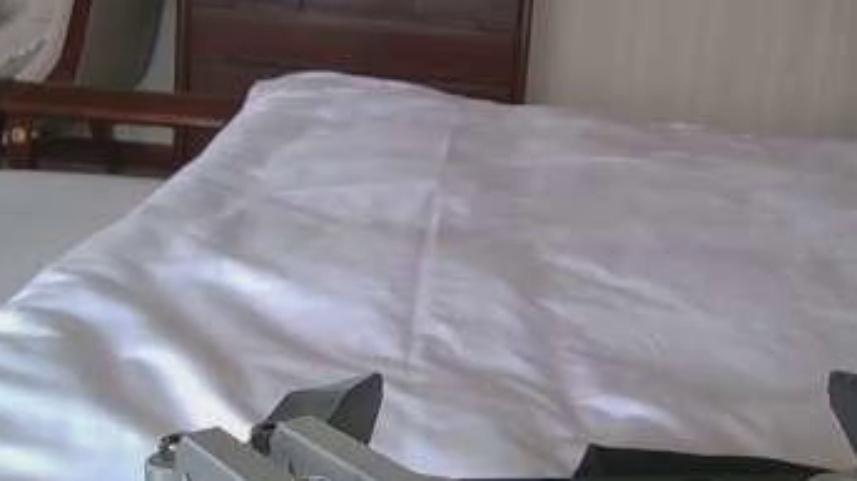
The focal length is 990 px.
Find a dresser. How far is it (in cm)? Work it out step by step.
Position in the image: (270, 6)
Opposite edges: (181, 15), (530, 26)
Size in the image = sqrt((530 - 181)^2 + (26 - 15)^2) = 349 px
Real size ≈ 113.1 cm
Depth = focal length * real size / size in the image = 990 * 113.1 / 349 = 320.8 cm
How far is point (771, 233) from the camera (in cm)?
102.9
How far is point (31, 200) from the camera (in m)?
1.51
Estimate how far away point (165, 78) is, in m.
3.46
